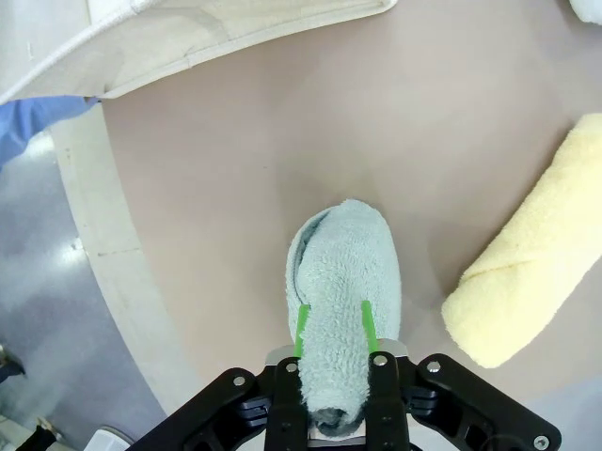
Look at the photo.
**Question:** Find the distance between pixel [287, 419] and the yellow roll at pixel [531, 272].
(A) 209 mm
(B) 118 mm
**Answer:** A

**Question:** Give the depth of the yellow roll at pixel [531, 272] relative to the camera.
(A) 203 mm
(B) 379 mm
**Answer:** A

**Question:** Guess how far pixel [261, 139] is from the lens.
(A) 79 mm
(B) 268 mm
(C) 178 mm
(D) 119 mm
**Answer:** B

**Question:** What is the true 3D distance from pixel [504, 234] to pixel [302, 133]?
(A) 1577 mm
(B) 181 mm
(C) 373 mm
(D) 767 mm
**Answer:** B

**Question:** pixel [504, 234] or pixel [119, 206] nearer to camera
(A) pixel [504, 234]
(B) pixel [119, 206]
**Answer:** A

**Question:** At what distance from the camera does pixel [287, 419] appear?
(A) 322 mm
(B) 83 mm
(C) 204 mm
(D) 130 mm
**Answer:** B

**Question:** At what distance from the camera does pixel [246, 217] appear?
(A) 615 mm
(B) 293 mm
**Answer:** B

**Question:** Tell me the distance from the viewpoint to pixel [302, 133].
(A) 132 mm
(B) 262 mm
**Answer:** B

